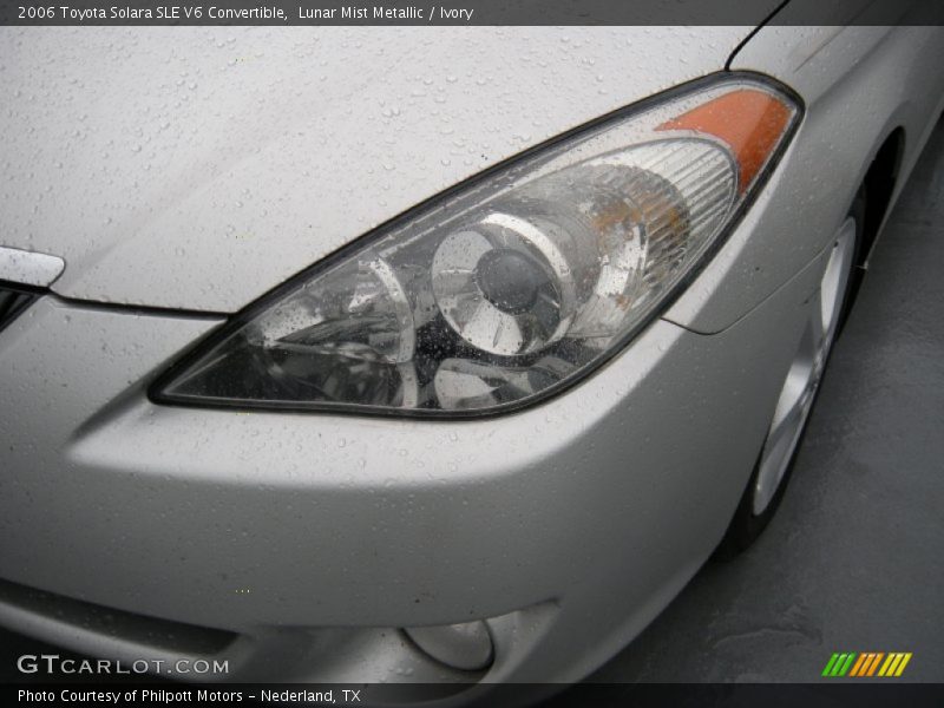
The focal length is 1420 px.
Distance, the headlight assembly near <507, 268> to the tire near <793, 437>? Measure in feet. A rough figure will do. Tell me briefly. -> Roughly 2 feet in a straight line.
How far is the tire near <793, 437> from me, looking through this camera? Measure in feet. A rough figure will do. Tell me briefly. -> Roughly 6 feet.
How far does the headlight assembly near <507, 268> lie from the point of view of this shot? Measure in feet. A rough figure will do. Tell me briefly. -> Estimated at 5 feet.
